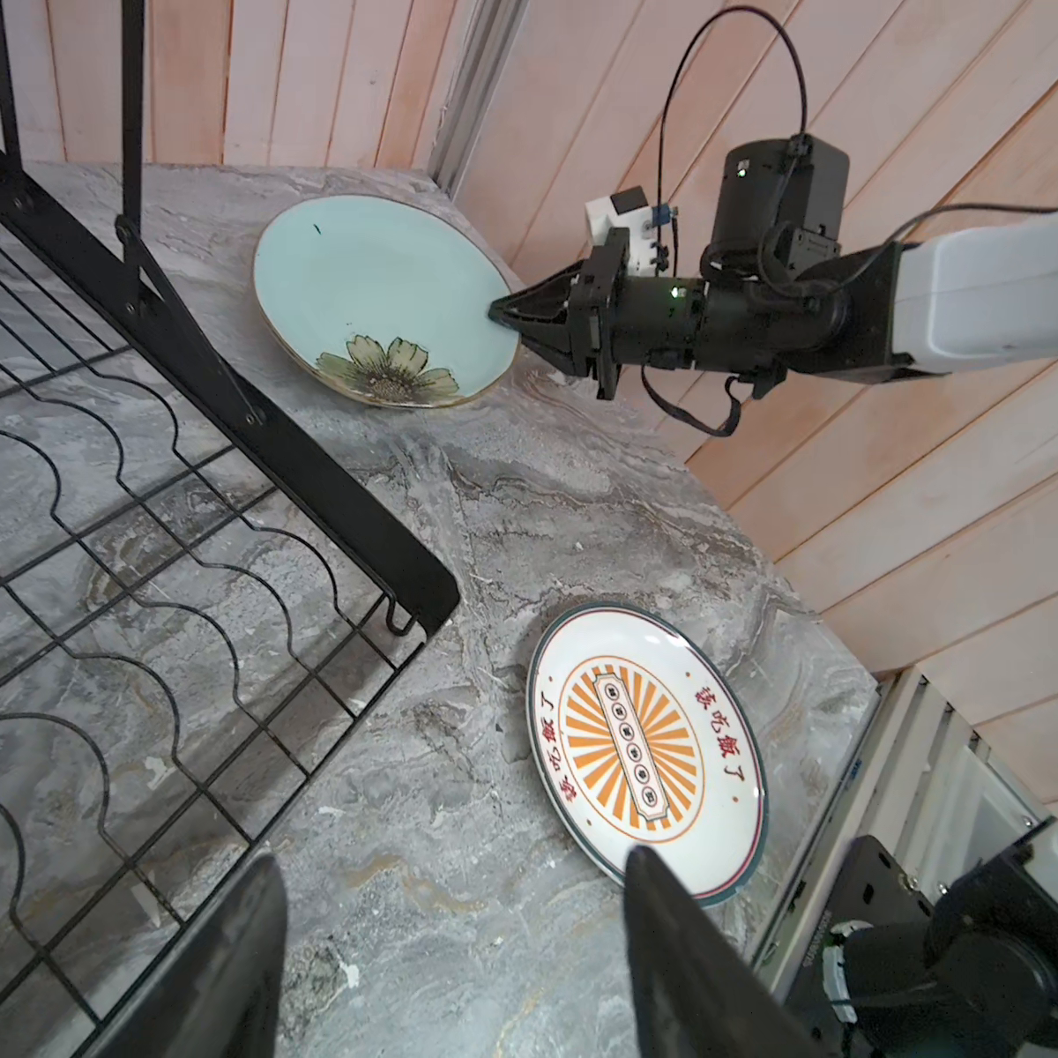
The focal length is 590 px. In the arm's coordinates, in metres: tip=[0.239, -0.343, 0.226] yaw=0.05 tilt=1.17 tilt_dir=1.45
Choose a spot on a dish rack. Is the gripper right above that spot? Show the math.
Dish rack: pixel (322, 477)
Where the gripper would land: (260, 989)
Gap right in the image ≈ -0.015 m (measured parallel to the ground, though from here the point appears right of the landing spot)
Gap up in the image ≈ 0.216 m
Image right, in the arm's axes = (cos(yaw), sin(yaw)) = (cos(0.05), sin(0.05)) = (0.999, 0.050)
Image up, in the arm's axes = (-sin(yaw), cos(yaw)) = (-0.050, 0.999)
Move = gap right × image right + gap up × image up = -0.015 × (0.999, 0.050) + 0.216 × (-0.050, 0.999) = (-0.026, 0.215) m
New position = tip + move = (0.239, -0.343) + (-0.026, 0.215) = (0.213, -0.128) m
Distance to move = √((-0.026)² + 0.215²) = 0.217 m
Lined up (within 0.02 m)? 0.217 ≥ 0.02, so no
